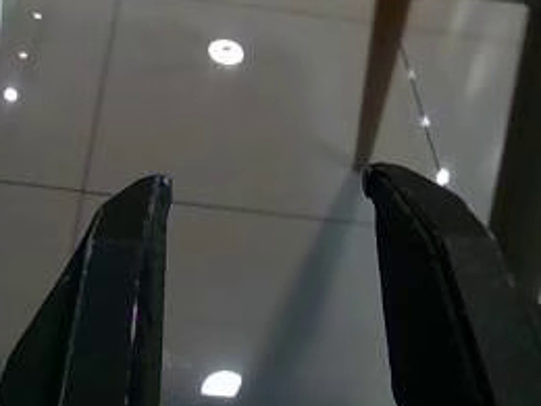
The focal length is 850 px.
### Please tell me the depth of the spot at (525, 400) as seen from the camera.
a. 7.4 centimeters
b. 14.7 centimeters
a

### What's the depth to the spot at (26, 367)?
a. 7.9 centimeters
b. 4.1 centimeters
a

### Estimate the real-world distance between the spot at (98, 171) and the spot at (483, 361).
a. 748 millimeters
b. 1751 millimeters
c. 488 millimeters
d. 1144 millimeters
d

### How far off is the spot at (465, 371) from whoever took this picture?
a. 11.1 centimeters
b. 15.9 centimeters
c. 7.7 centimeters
c

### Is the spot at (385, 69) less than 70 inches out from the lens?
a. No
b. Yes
b

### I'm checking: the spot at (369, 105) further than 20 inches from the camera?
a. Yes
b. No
a

